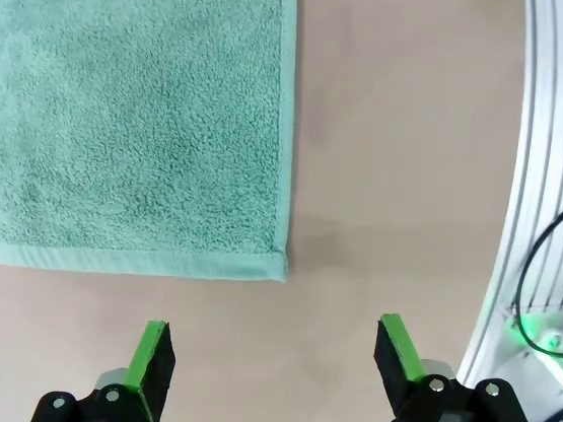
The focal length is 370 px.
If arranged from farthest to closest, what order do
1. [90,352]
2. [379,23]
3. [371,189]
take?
[90,352] > [371,189] > [379,23]

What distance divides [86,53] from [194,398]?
24.5 centimetres

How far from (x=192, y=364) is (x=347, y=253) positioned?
133mm

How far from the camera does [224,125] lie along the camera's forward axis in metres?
0.186

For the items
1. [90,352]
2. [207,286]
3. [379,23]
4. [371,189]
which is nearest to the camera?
[379,23]

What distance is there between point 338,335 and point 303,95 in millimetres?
146

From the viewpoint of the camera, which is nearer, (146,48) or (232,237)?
(146,48)

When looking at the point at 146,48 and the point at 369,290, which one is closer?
the point at 146,48

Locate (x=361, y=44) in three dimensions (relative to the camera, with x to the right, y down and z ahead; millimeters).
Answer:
(40, -84, 170)

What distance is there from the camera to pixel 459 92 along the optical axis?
17.5 centimetres

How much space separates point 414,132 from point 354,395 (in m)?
0.184

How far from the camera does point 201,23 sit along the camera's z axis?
168 millimetres

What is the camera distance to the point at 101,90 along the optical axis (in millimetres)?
180

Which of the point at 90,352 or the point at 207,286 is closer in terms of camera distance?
the point at 207,286

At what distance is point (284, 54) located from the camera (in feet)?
0.567

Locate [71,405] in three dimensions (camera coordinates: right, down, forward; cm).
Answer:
(-5.8, 5.4, 8.0)

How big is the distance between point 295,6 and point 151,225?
14.3cm

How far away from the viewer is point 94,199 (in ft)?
0.655

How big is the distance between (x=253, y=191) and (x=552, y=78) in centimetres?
33.7

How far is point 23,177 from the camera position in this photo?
7.70 inches

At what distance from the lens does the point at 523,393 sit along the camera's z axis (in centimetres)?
33.0

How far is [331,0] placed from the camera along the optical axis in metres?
0.163

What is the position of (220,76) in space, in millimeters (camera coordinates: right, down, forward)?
(-31, -68, 177)
